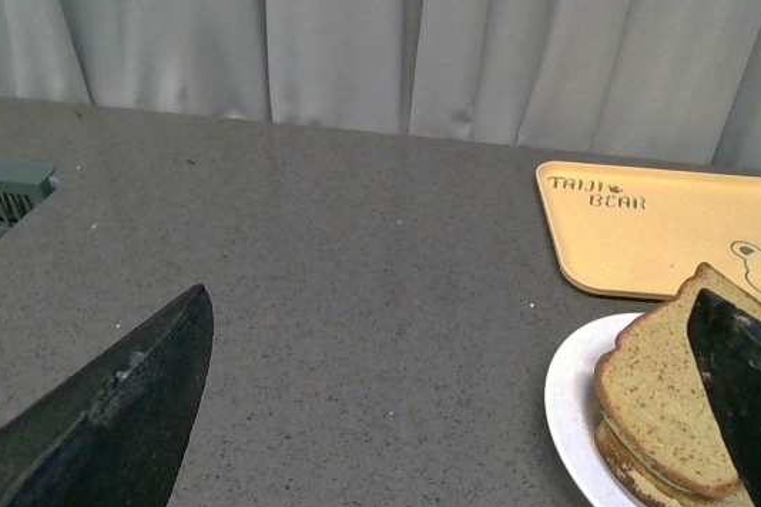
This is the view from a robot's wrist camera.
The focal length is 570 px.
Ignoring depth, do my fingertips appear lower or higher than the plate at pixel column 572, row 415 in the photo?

higher

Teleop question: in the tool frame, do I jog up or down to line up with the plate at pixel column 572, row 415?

down

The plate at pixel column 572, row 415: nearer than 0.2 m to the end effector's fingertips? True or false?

false

